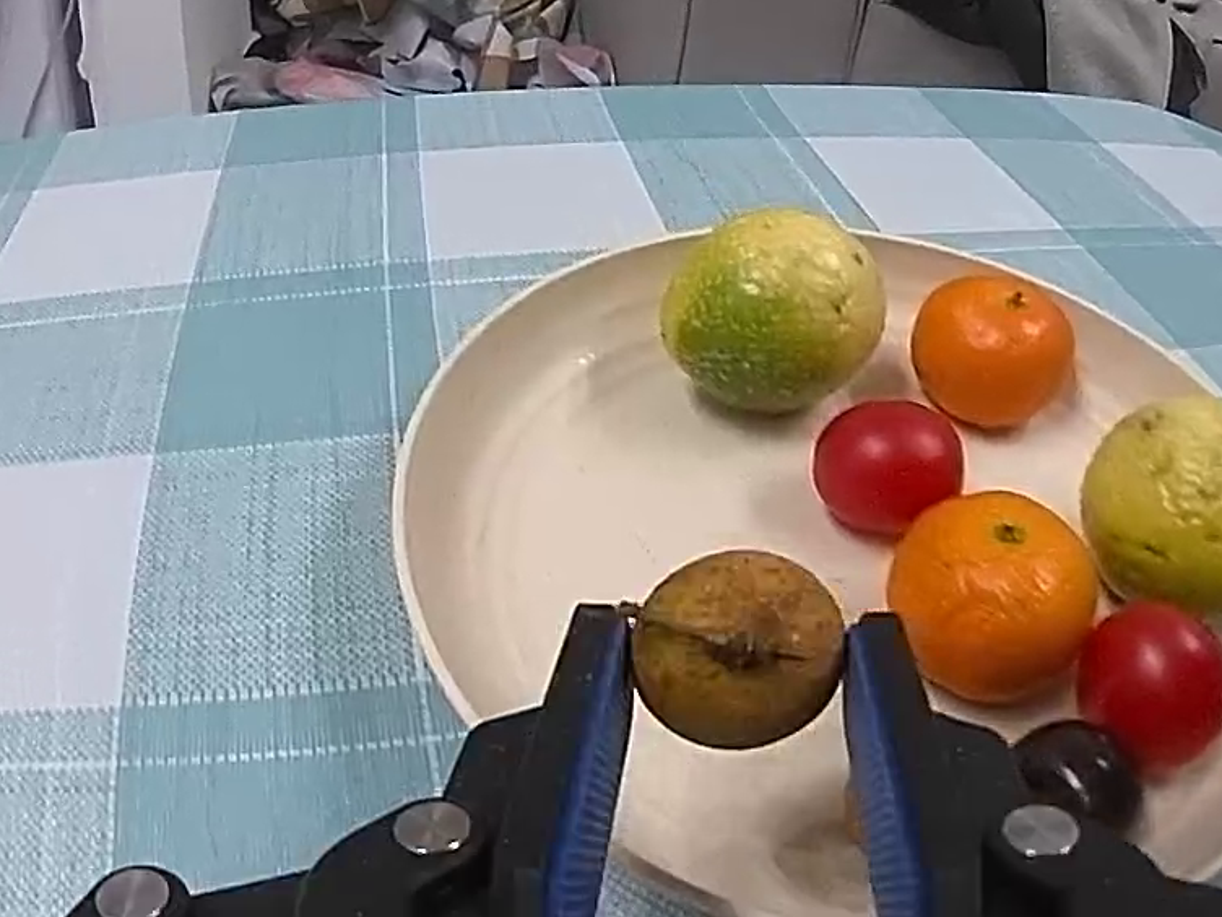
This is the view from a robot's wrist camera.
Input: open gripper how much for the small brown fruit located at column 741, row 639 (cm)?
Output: 2.5 centimetres
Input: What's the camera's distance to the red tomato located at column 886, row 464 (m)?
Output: 0.203 metres
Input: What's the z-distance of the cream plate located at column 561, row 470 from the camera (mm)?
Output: 219 millimetres
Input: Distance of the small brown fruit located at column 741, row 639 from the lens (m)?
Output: 0.112 metres
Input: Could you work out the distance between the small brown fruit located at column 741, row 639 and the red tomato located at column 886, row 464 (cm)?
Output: 9.7 centimetres
